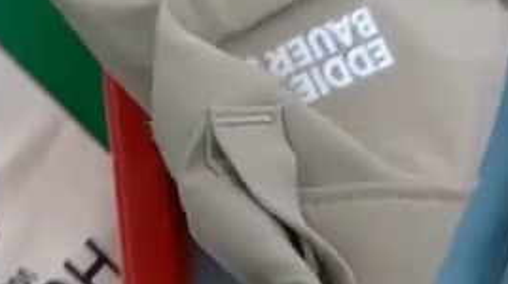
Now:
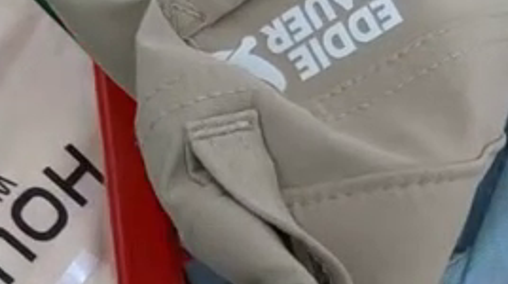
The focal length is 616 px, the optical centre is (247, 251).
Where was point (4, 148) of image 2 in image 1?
[27, 244]
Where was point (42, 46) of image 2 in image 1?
[64, 149]
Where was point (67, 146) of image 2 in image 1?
[86, 241]
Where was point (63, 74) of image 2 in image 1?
[85, 174]
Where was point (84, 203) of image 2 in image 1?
out of view
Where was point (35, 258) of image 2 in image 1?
out of view
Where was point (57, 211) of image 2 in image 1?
out of view
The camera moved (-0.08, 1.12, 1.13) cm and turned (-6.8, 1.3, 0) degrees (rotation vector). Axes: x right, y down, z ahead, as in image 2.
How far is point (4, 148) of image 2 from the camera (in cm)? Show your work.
In image 1: (27, 244)
Lens distortion: small
Without the rotation = (27, 244) rotated by (6.8, -1.3, 0) degrees = (9, 170)
Parallax in y = 170 - 148 = 22 px
Pixels from centre = 170 - 251 = -81 px
Depth = (focal length * move down - pixels from centre * move ahead) / parallax = (616 * 1.12 - (-81) * 1.13) / 22 = (689.92 - (-91.53)) / 22 = 781.45 / 22 = 35.5 cm
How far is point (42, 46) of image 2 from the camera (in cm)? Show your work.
In image 1: (64, 149)
Lens distortion: small
Without the rotation = (64, 149) rotated by (6.8, -1.3, 0) degrees = (43, 71)
Parallax in y = 71 - 46 = 25 px
Pixels from centre = 71 - 251 = -180 px
Depth = (focal length * move down - pixels from centre * move ahead) / parallax = (616 * 1.12 - (-180) * 1.13) / 25 = (689.92 - (-203.4)) / 25 = 893.32 / 25 = 35.7 cm
